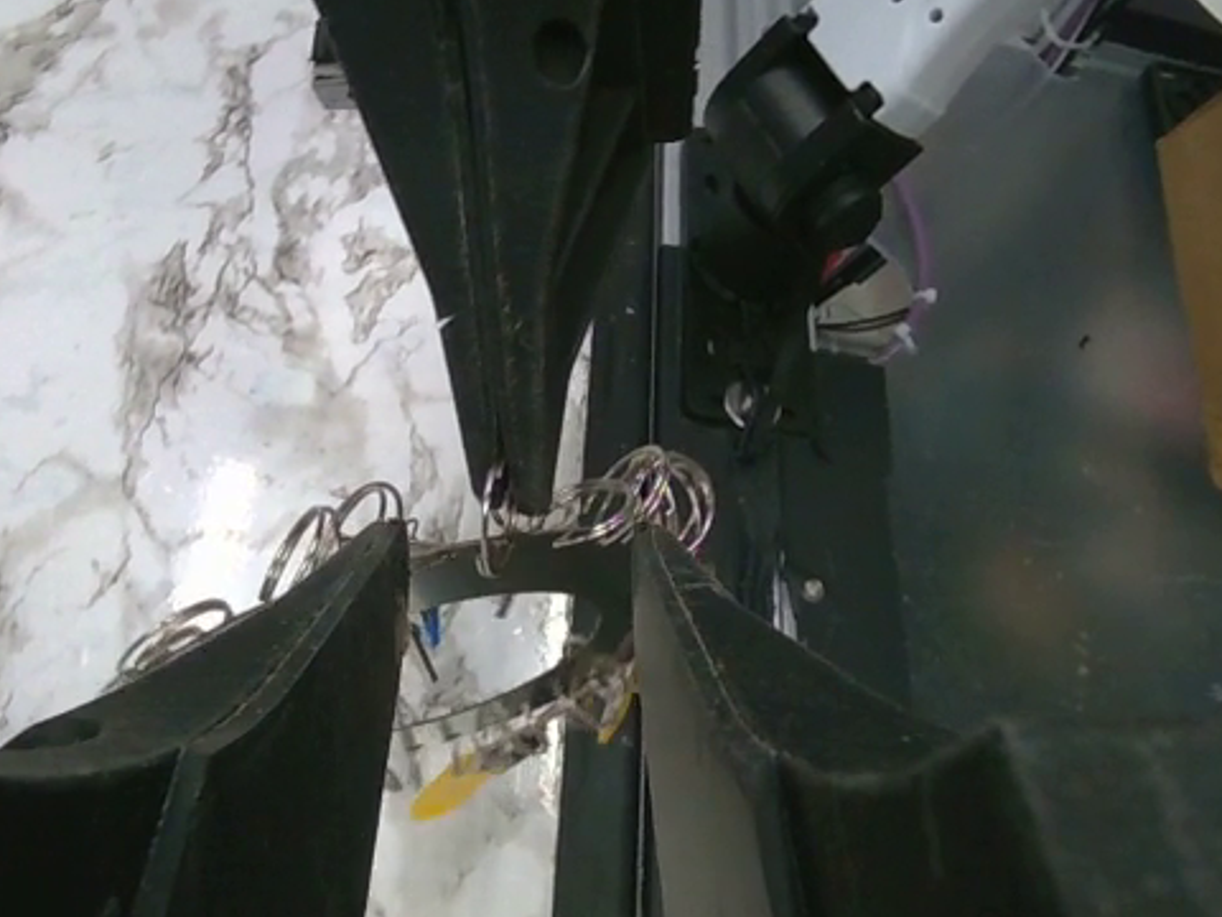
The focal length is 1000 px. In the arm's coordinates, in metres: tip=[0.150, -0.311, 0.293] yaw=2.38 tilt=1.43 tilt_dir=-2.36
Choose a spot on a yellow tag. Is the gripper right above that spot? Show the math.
Yellow tag: at (441, 796)
Spot straight below the gripper: (395, 840)
Error right in the picture ≈ 0.015 m
Error up in the picture ≈ 0.016 m
Picture right, in the arm's axes = (cos(yaw), sin(yaw)) = (cos(2.38), sin(2.38)) = (-0.724, 0.690)
Picture up, in the arm's axes = (-sin(yaw), cos(yaw)) = (-0.690, -0.724)
Move = error right * picture right + error up * picture up = 0.015 * (-0.724, 0.690) + 0.016 * (-0.690, -0.724) = (-0.022, -0.001) m
Target = tip + move = (0.150, -0.311) + (-0.022, -0.001) = (0.128, -0.312) m
Length of the move = sqrt((-0.022)^2 + (-0.001)^2) = 0.022 m
Lined up (within 0.02 m)? 0.022 >= 0.02, so no
